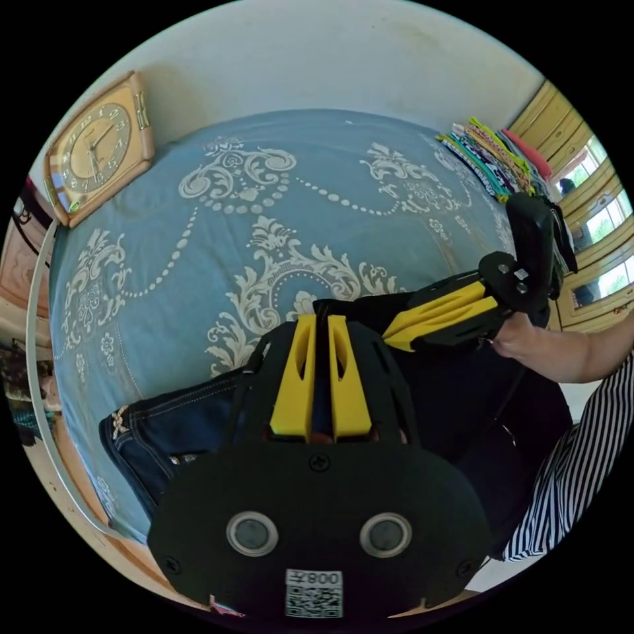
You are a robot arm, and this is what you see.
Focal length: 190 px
[INFO] point [292, 304] distance from viewpoint (cm): 28.6
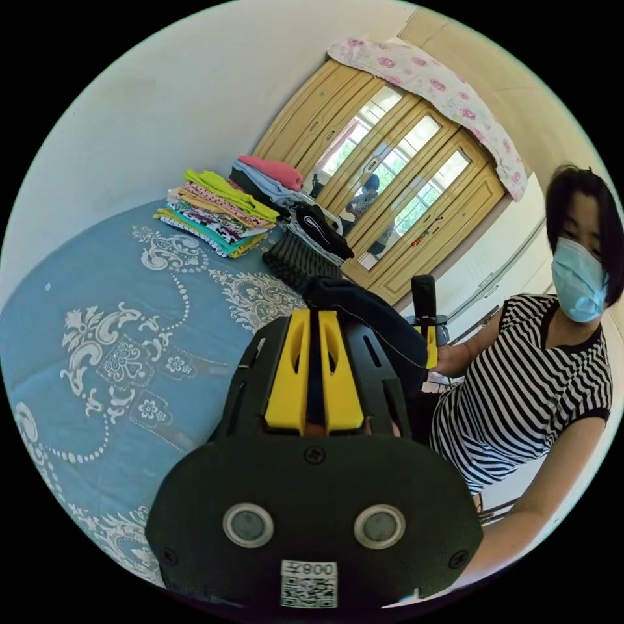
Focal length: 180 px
[INFO] point [335, 158] distance from viewpoint (cm): 119.0
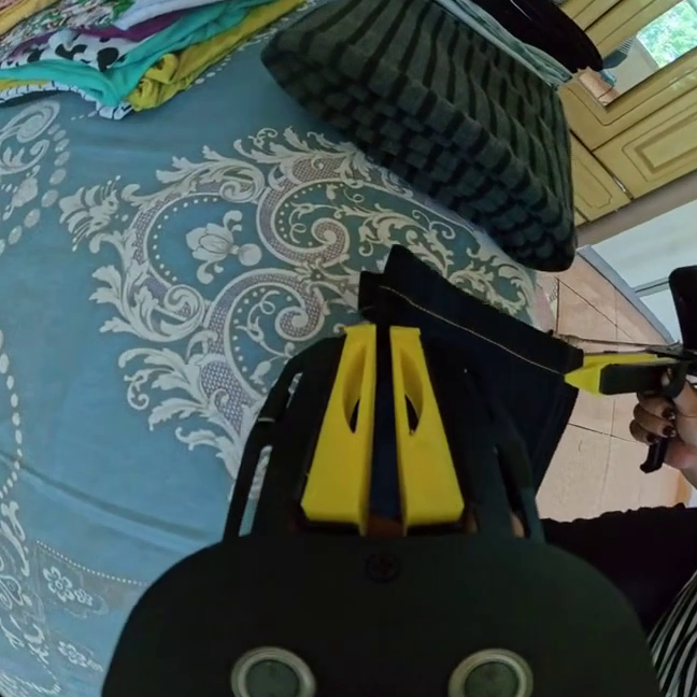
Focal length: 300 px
[INFO] point [371, 221] distance from viewpoint (cm): 30.6
